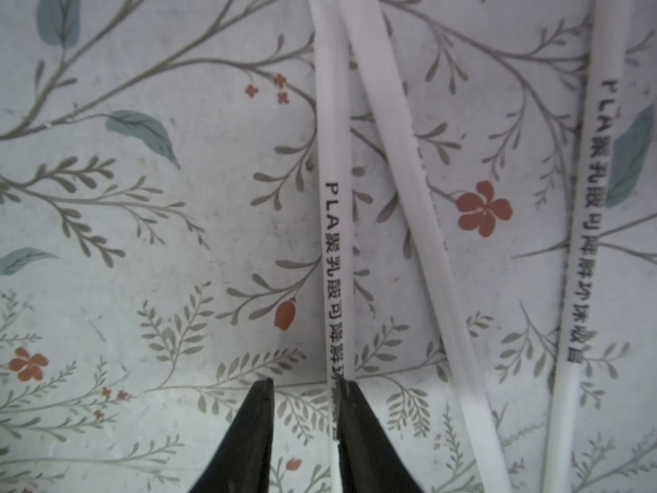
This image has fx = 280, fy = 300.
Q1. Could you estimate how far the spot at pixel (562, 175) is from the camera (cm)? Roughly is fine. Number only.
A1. 11

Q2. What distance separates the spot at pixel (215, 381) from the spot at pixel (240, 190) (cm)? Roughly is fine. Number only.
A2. 7

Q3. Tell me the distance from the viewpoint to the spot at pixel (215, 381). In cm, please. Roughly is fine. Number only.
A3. 11

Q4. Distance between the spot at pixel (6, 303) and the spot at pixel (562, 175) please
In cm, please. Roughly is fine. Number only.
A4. 21

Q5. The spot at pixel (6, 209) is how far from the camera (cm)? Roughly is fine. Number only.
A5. 9

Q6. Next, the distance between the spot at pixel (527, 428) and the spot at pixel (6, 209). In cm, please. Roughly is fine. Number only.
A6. 22

